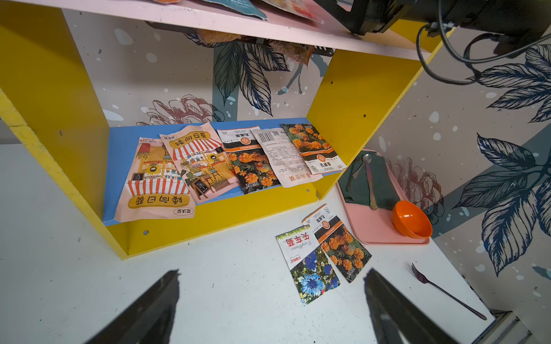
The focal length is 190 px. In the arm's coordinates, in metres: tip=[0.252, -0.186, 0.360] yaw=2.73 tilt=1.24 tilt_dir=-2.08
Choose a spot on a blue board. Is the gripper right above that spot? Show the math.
Blue board: pixel (125, 136)
Spot straight below the gripper: (219, 339)
Error right in the image ≈ -0.243 m
Error up in the image ≈ 0.276 m
Image right, in the arm's axes = (cos(yaw), sin(yaw)) = (cos(2.73), sin(2.73)) = (-0.916, 0.400)
Image up, in the arm's axes = (-sin(yaw), cos(yaw)) = (-0.400, -0.916)
Move = error right * image right + error up * image up = -0.243 * (-0.916, 0.400) + 0.276 * (-0.400, -0.916) = (0.112, -0.350) m
New position = tip + move = (0.252, -0.186) + (0.112, -0.350) = (0.364, -0.536) m
Distance to move = sqrt(0.112^2 + (-0.350)^2) = 0.367 m
Lined up (within 0.02 m)? 0.367 >= 0.02, so no
